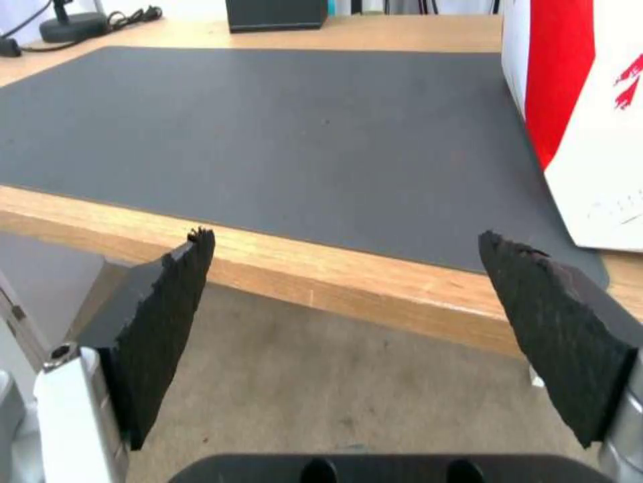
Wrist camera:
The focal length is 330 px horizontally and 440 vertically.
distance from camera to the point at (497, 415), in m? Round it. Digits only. 0.98
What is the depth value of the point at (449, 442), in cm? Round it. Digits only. 93
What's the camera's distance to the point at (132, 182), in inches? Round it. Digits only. 11
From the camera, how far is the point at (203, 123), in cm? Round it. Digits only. 35
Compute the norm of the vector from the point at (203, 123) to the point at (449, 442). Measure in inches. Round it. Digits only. 36
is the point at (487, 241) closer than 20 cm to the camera Yes.
